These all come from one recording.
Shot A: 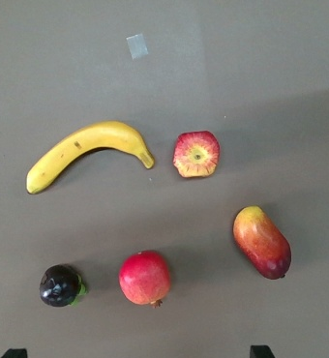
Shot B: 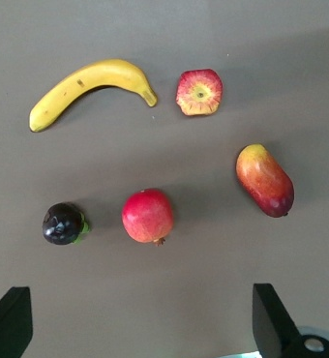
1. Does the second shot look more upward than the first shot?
No
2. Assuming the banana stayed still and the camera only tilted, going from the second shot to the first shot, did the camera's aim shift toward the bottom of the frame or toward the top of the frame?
Toward the top of the frame
